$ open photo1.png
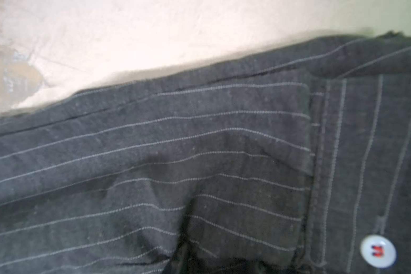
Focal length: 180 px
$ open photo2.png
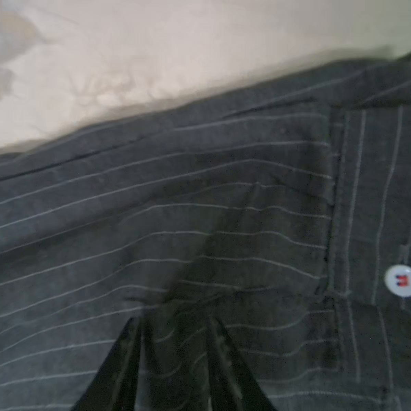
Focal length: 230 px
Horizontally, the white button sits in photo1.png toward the right.
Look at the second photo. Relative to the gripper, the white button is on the right.
